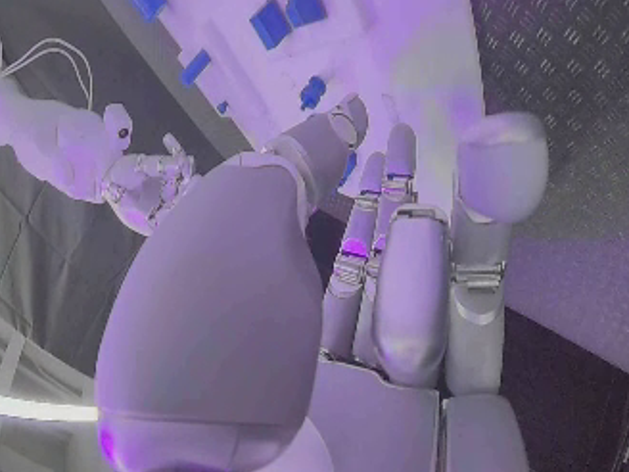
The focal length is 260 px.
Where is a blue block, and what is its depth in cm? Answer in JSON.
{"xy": [269, 23], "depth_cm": 14.8}
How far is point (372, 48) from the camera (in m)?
0.14
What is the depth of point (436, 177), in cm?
17.9
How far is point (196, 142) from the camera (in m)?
1.11
